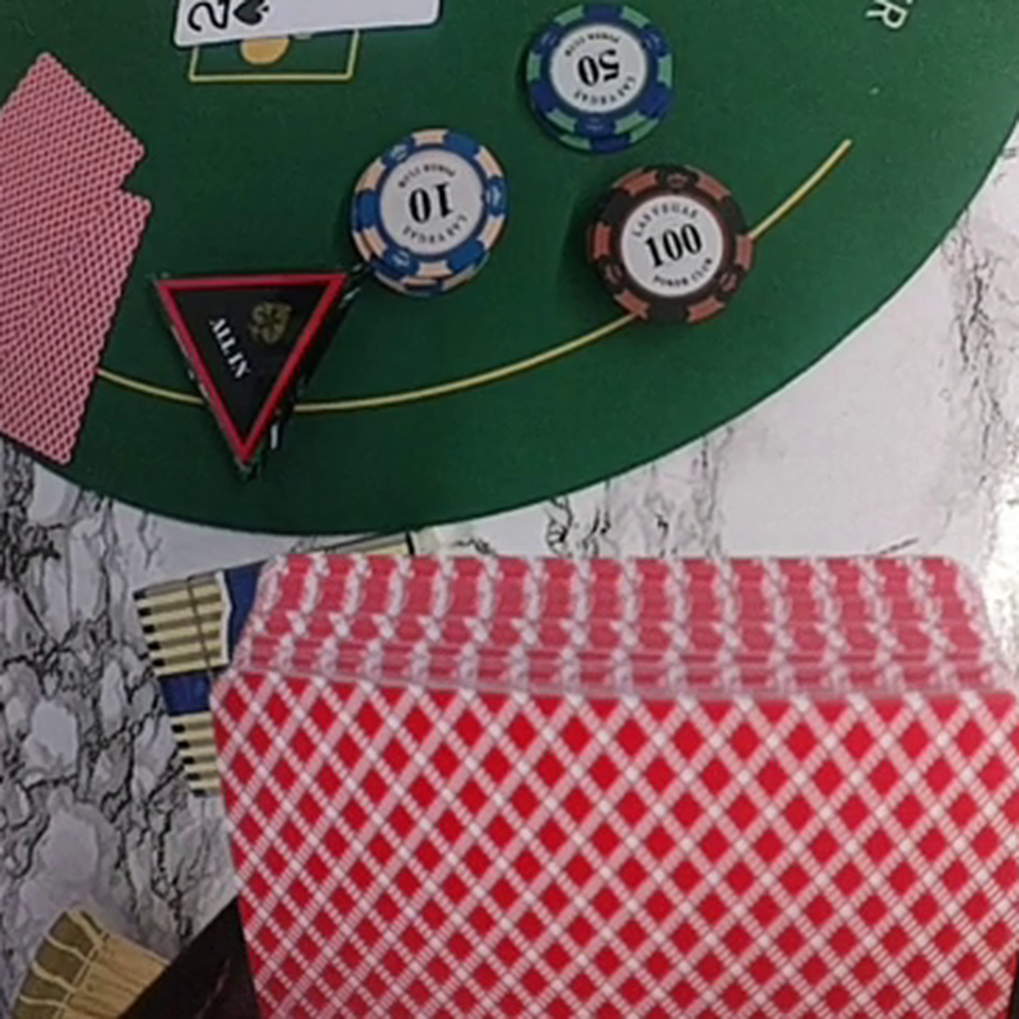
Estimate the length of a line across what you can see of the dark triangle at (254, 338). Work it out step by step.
Actual span ~ 5.0 cm
Opposite edges: (252, 274), (259, 450)
Span in pixels = sqrt((259 - 252)**2 + (450 - 274)**2) = 176 px
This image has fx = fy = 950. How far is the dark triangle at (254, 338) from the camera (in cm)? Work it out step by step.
Distance from the camera = focal length * actual span / span in pixels = 950 * 5.0 / 176 = 27.0 cm
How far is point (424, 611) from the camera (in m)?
0.072
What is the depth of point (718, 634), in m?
0.067
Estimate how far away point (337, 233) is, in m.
0.260
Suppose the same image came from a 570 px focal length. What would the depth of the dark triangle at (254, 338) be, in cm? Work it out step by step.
Distance from the camera = focal length * actual span / span in pixels = 570 * 5.0 / 176 = 16.2 cm
